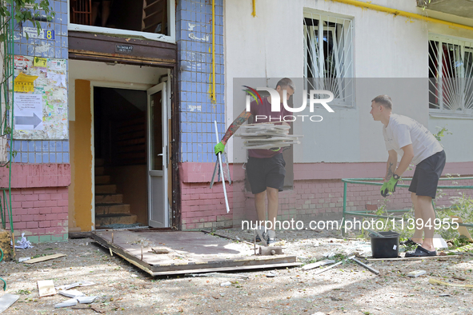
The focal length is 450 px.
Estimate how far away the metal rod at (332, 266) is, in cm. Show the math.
Endpoints: (314, 274), (355, 256)
Real size ≈ 43.2 cm
Size in pixels = sqrt((355 - 314)^2 + (274 - 256)^2) = 45 px
Distance = focal length * real size / size in pixels = 450 * 43.2 / 45 = 432.0 cm
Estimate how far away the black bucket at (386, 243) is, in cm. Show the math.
Endpoints: (370, 242), (399, 242)
Real size ≈ 29.4 cm
Size in pixels = 399 - 370 = 29 px
Distance = focal length * real size / size in pixels = 450 * 29.4 / 29 = 456.2 cm
